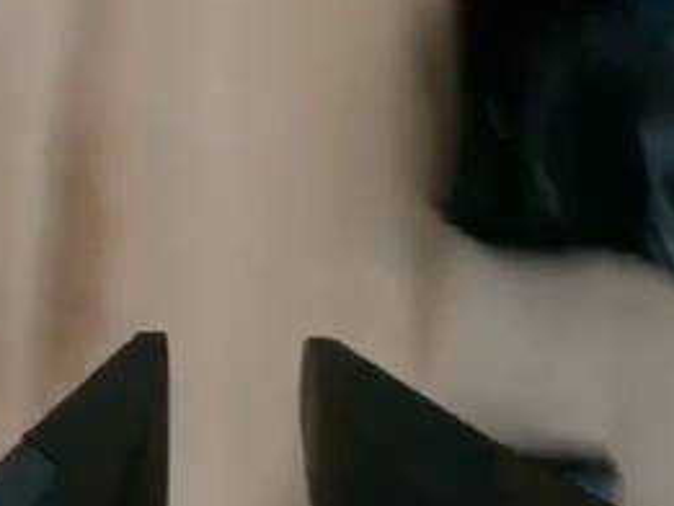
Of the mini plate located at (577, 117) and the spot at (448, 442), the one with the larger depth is the mini plate located at (577, 117).
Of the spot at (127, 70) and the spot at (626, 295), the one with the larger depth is the spot at (626, 295).
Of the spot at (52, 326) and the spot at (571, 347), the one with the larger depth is the spot at (571, 347).
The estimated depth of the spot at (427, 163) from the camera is 23.7 cm.
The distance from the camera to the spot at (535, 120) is 20.9 cm.
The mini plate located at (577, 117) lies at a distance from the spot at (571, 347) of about 7.7 cm.
